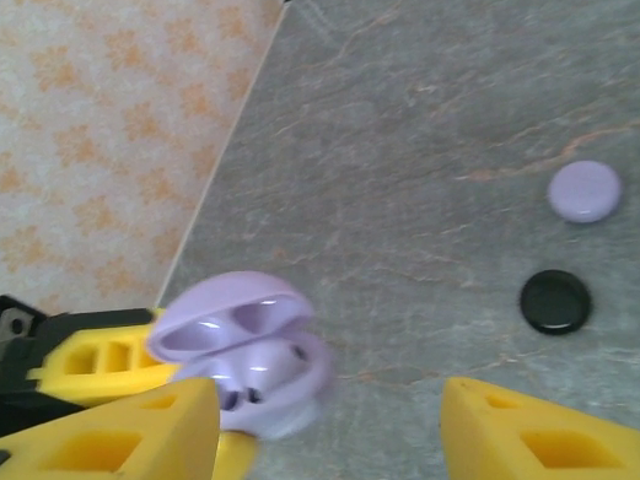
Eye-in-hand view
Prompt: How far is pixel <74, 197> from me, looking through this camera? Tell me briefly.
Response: The depth of pixel <74, 197> is 626 millimeters.

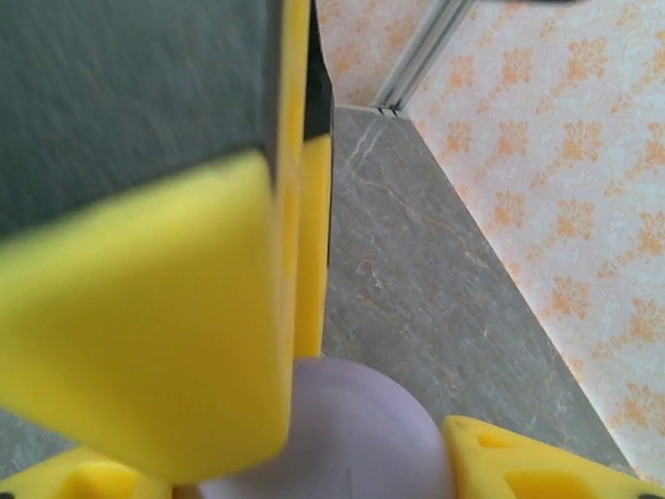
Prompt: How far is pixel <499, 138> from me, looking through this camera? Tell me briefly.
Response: The depth of pixel <499, 138> is 674 millimeters.

